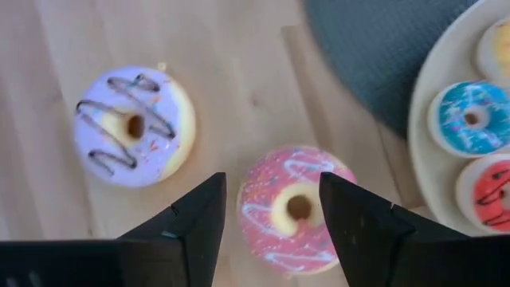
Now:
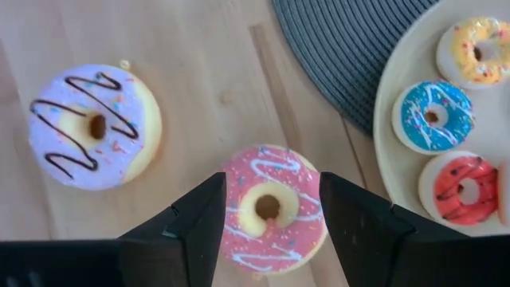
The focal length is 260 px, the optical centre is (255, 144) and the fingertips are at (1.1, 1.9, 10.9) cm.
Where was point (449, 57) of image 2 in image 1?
[492, 56]
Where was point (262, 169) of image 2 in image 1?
[296, 169]
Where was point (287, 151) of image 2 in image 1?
[320, 152]
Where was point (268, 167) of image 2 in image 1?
[301, 168]
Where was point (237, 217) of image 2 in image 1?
[269, 216]
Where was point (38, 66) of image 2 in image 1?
[82, 68]
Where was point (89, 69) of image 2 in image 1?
[130, 71]
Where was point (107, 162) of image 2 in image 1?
[145, 160]
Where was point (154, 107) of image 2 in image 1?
[190, 107]
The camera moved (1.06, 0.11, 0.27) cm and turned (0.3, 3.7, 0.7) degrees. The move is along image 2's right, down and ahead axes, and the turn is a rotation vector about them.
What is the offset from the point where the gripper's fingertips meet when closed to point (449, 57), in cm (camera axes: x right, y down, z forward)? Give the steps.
In image 1: (492, 56)
Lens distortion: small
With the camera's turn undone = (492, 56) rotated by (-0.3, -3.7, -0.7) degrees = (462, 60)
Shift in x = 462 − 449 = 13 px
Pixels from centre = 462 − 255 = 207 px
Depth = (focal length × move right − pixels from centre × move ahead) / shift = (260 × 1.06 − 207 × 0.27) / 13 = (275.6 − 55.89) / 13 = 219.71 / 13 = 16.9 cm
Right of the camera ≈ 12.8 cm
Down from the camera ≈ -5.7 cm
From the fingertips = (right, down, depth) − fingertips = (12.8, -5.7, 16.9) − (1.1, 1.9, 10.9) = (11.7, -7.6, 6.0) cm
Between the fingers? no
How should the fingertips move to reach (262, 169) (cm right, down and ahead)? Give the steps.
In image 1: (296, 169)
Lens distortion: small
With the camera's turn undone = (296, 169) rotated by (-0.3, -3.7, -0.7) degrees = (279, 170)
Shift in x = 279 − 262 = 17 px
Pixels from centre = 279 − 255 = 24 px
Depth = (focal length × move right − pixels from centre × move ahead) / shift = (260 × 1.06 − 24 × 0.27) / 17 = (275.6 − 6.48) / 17 = 269.12 / 17 = 15.8 cm
Right of the camera = (x − centre x) × depth / focal length = (262 − 255) × 15.8 / 260 = 0.4 cm
Down from the camera = (y − centre y) × depth / focal length = (169 − 144) × 15.8 / 260 = 1.5 cm
From the fingertips = (right, down, depth) − fingertips = (0.4, 1.5, 15.8) − (1.1, 1.9, 10.9) = (-0.7, -0.4, 4.9) cm
Between the fingers? no
